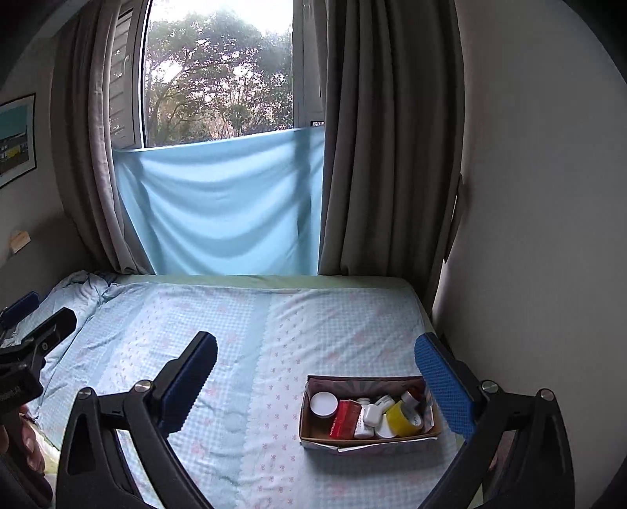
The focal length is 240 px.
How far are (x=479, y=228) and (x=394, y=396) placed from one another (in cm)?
62.2

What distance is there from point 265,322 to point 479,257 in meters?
0.799

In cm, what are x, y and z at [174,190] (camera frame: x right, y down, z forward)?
(-73.8, -40.6, 106.7)

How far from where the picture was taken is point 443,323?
980 mm

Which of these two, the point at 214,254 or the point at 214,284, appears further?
the point at 214,254

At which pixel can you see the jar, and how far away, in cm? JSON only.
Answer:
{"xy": [323, 404], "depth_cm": 51.9}

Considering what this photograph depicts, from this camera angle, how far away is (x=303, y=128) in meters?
0.938

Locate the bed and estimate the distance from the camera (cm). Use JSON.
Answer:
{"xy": [235, 333], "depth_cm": 79.1}

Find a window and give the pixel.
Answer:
[220,78]

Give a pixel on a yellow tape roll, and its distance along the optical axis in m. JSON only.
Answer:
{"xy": [402, 419], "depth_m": 0.441}

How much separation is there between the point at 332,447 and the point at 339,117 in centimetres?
97.5

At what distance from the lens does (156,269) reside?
1.317 meters

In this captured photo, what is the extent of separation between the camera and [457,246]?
2.809 feet

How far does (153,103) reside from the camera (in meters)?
0.846

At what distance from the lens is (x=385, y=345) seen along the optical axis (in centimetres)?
72.5

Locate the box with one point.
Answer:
(314, 435)

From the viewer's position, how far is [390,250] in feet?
3.396

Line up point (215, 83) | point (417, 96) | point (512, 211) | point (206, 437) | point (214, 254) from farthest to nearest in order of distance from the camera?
point (214, 254)
point (215, 83)
point (417, 96)
point (512, 211)
point (206, 437)

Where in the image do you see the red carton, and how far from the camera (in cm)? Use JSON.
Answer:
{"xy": [345, 419], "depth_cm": 47.8}

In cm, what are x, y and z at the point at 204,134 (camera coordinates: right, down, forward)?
(-54.0, -65.8, 96.3)

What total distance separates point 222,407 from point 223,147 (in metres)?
1.057

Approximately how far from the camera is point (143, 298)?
3.003 feet

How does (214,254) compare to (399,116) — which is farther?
(214,254)
